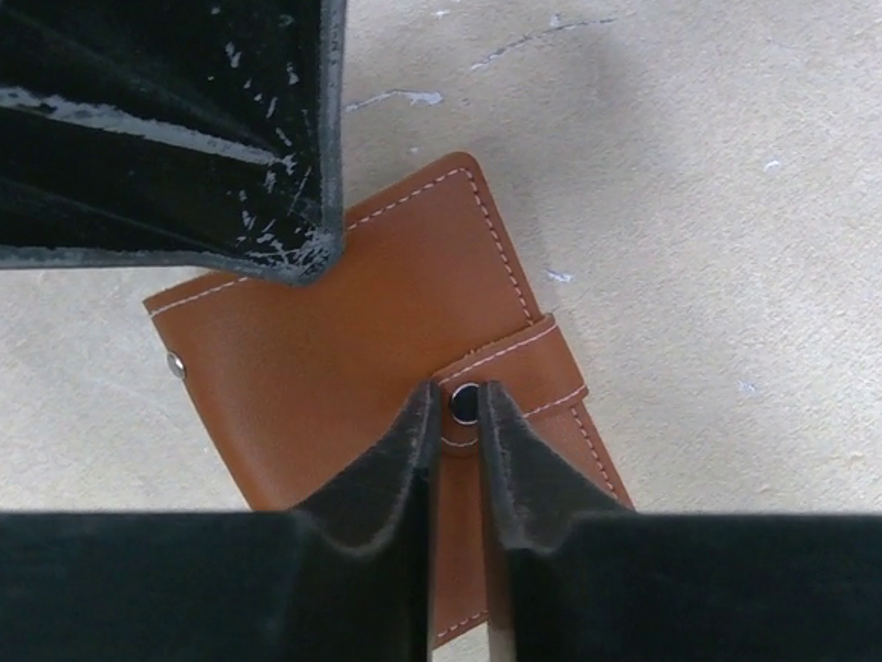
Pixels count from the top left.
Please say if the wallet is on the left or right of the tool. Left
How far away along the pointing direction is the wallet from the gripper fingertips? (in centimeters) 0.5 cm
